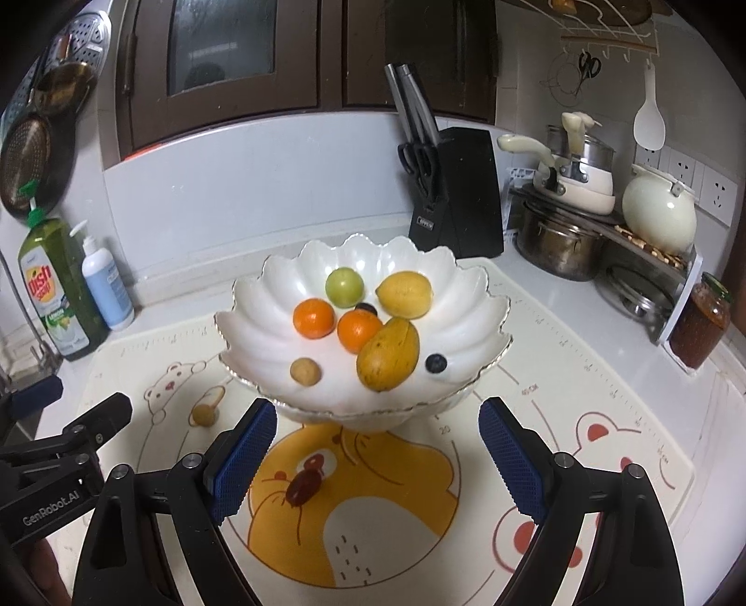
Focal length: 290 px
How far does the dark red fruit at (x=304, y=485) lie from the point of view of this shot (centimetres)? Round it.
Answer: 18 centimetres
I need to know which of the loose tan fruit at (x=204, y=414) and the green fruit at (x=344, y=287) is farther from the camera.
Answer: The green fruit
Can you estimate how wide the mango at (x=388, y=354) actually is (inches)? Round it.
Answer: 2 inches
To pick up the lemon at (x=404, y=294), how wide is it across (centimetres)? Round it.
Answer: 6 centimetres
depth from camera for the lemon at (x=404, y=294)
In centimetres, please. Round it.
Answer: 31 centimetres
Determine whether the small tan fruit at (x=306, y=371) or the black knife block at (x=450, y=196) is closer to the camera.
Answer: The small tan fruit
